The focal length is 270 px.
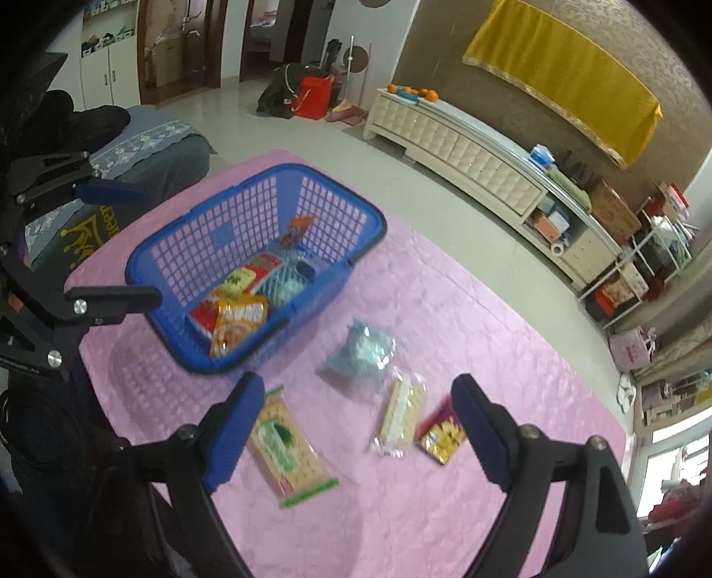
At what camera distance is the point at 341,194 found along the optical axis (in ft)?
1.054

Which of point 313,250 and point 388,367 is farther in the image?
point 313,250

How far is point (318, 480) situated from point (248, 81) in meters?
3.333

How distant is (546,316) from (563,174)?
77.5cm

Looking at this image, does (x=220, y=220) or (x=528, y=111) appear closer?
(x=220, y=220)

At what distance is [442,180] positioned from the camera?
1.494 metres

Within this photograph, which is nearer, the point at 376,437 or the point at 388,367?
the point at 376,437

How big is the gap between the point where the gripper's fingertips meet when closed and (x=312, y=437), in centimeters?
20.3

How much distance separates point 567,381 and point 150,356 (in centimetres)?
68.8

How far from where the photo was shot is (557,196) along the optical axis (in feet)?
3.539

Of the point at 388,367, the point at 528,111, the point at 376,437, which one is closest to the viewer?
the point at 376,437

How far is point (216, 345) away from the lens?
11.64 inches

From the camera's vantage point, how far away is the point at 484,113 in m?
1.295

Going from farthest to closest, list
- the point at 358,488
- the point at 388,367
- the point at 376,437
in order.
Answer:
the point at 388,367 → the point at 376,437 → the point at 358,488

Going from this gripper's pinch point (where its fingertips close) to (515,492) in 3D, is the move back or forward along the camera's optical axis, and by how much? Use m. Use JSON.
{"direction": "back", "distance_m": 0.083}

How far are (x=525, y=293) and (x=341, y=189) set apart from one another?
1.189 m

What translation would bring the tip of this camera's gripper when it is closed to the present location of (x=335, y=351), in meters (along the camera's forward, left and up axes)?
(0.213, 0.030, -0.029)

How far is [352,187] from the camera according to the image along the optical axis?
127.6cm

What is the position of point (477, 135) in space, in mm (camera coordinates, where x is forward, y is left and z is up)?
(1167, -635, 873)

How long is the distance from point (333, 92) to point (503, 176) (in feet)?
4.360

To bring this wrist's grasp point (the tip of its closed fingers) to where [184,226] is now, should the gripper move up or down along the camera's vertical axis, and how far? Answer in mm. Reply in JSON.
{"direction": "up", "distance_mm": 125}

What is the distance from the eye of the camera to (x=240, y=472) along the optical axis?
0.236 m

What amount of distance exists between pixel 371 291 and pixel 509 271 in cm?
109.4

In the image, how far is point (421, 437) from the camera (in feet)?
1.000

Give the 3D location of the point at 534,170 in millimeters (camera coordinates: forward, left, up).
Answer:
(1085, -912, 666)

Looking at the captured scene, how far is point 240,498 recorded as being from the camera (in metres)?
0.219

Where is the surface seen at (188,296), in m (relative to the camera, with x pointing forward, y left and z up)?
(0.335, 0.240, 0.003)
